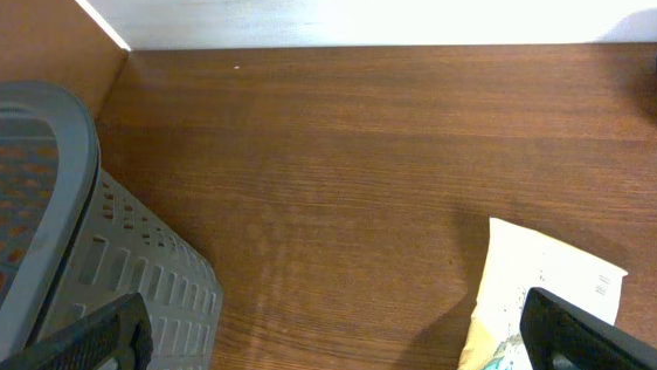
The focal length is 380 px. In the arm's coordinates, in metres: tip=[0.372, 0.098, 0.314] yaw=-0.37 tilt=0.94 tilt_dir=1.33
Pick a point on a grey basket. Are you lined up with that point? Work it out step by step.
Grey basket: at (68, 235)
Where the gripper would land if lowered straight down: (391, 357)
Offset right in the picture: about -0.135 m
Offset up in the picture: about 0.041 m
Picture right, in the arm's axes = (cos(yaw), sin(yaw)) = (cos(-0.37), sin(-0.37)) = (0.932, -0.362)
Picture up, in the arm's axes = (-sin(yaw), cos(yaw)) = (0.362, 0.932)
Move = offset right * picture right + offset up * picture up = -0.135 * (0.932, -0.362) + 0.041 * (0.362, 0.932) = (-0.111, 0.087) m
Target = tip + move = (0.372, 0.098) + (-0.111, 0.087) = (0.261, 0.185) m
Length of the move = sqrt((-0.111)^2 + 0.087^2) = 0.141 m
Lined up (within 0.02 m)? 0.141 >= 0.02, so no
